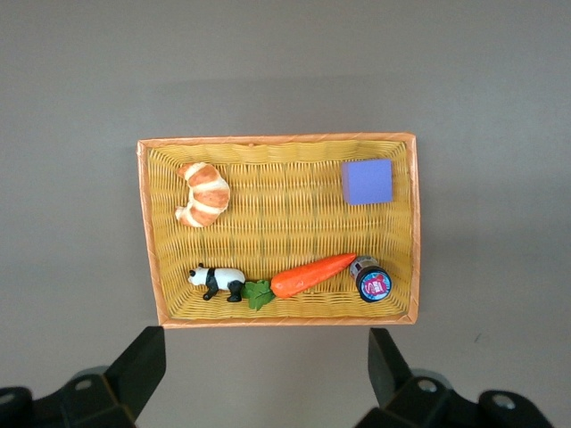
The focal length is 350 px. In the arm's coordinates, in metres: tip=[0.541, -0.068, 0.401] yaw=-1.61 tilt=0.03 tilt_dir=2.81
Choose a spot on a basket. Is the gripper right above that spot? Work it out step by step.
Basket: pixel (288, 218)
Where the gripper would land: (284, 228)
Gap right in the image ≈ 0.007 m
Gap up in the image ≈ 0.015 m
Image right, in the arm's axes = (cos(yaw), sin(yaw)) = (cos(-1.61), sin(-1.61)) = (-0.039, -0.999)
Image up, in the arm's axes = (-sin(yaw), cos(yaw)) = (0.999, -0.039)
Move = gap right × image right + gap up × image up = 0.007 × (-0.039, -0.999) + 0.015 × (0.999, -0.039) = (0.015, -0.008) m
Goal = tip + move = (0.541, -0.068) + (0.015, -0.008) = (0.556, -0.076) m
Distance to move = √(0.015² + (-0.008)²) = 0.017 m
Lined up (within 0.02 m)? 0.017 < 0.02, so yes
